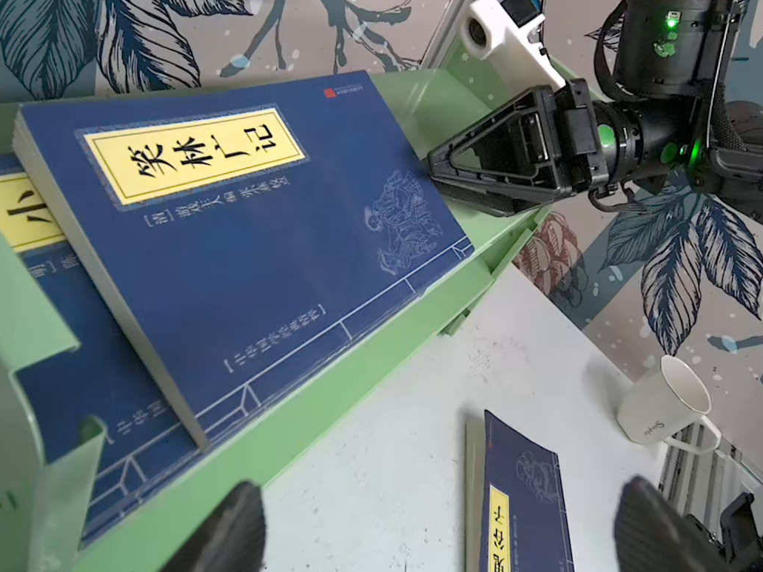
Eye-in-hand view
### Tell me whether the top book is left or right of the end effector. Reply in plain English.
That's left.

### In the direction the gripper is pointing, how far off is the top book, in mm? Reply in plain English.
The top book is 126 millimeters ahead.

